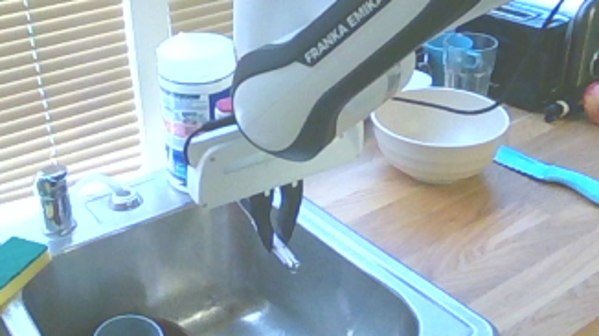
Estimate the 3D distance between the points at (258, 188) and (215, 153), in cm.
7.6
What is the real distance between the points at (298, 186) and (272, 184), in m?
0.042
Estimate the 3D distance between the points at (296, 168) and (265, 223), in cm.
7.9
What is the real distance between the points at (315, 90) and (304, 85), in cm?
0.9
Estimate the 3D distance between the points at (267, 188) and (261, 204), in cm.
2.2
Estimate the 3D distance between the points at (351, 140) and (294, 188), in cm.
8.2
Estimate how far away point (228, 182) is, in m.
0.745
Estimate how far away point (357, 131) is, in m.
0.784
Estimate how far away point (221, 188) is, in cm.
74.4
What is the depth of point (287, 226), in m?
0.824
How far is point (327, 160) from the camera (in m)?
0.792
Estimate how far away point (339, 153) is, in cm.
79.4
